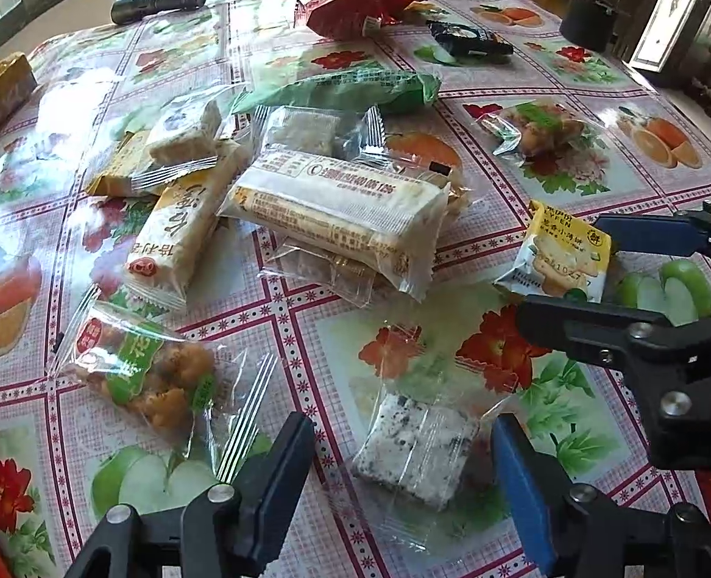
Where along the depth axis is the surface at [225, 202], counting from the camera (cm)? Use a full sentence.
The distance between the lens and the surface at [225, 202] is 15.4 cm.

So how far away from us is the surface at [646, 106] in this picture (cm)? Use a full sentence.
From the viewpoint of this photo, the surface at [646, 106] is 24.1 cm away.

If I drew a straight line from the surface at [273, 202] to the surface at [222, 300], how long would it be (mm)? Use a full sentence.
The distance from the surface at [273, 202] to the surface at [222, 300] is 47 mm.

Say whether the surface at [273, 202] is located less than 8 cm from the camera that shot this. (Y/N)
N

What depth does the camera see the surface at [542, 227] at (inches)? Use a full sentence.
From the lens, the surface at [542, 227] is about 5.9 in away.

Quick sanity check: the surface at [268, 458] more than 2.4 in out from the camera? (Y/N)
Y

